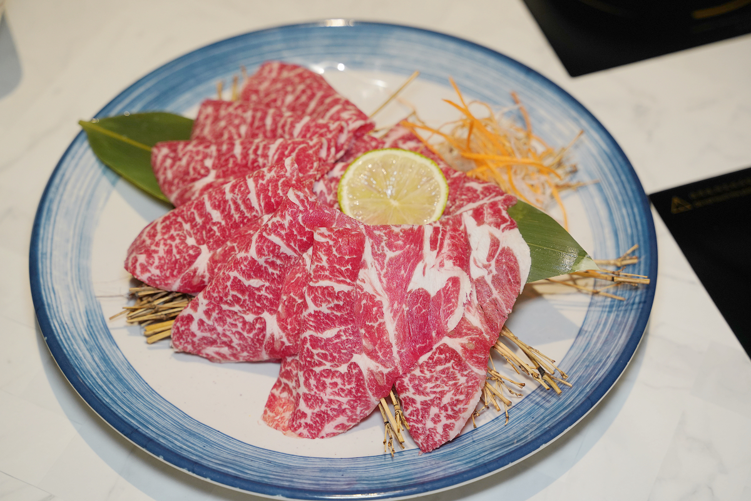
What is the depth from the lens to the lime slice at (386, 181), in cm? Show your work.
Opposite edges: (338, 187), (448, 187)
Real size across the line of sight ≈ 5.2 cm
Size in the image = 448 − 338 = 110 px
Focal length ≈ 1270 px
Distance from the camera = focal length × real size / size in the image = 1270 × 5.2 / 110 = 60.0 cm
